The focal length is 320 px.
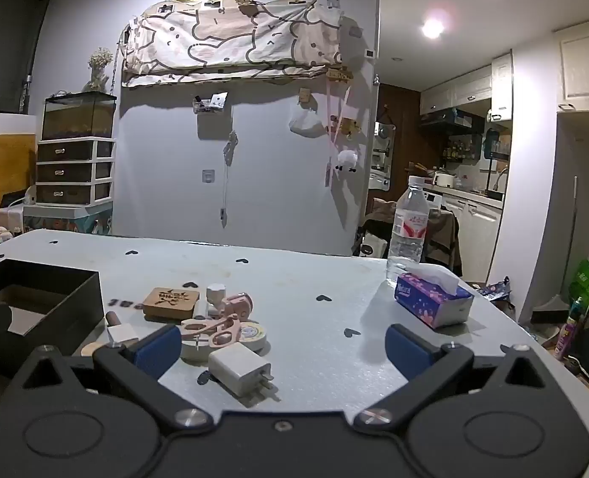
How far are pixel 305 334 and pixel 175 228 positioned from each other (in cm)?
109.4

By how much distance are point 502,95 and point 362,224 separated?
152.5 centimetres

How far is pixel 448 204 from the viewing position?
8.144 ft

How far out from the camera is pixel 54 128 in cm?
102.0

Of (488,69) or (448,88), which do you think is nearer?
(488,69)

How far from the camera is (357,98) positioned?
4.002 feet

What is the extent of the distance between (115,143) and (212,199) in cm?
54.8

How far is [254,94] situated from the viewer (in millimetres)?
1213

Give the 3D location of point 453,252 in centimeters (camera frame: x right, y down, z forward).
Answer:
(69.6, 5.5, 126.0)

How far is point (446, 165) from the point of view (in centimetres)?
327.3

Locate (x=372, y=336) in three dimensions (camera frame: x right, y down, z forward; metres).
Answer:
(0.111, 0.137, 0.421)

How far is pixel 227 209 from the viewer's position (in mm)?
1336

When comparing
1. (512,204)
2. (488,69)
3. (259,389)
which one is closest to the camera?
(259,389)

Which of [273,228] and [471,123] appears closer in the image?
[273,228]

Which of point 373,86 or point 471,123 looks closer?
point 373,86

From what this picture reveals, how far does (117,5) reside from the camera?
1.050 m

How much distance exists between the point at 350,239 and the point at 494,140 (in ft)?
6.904

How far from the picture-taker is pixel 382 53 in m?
2.255

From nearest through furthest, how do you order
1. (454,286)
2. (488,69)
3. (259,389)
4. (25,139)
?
(259,389), (454,286), (25,139), (488,69)

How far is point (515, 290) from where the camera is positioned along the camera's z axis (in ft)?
4.938

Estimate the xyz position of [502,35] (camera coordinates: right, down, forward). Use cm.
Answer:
(130.2, -127.9, 133.6)

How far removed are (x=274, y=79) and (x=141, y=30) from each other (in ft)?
2.254

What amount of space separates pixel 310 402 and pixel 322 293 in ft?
0.922
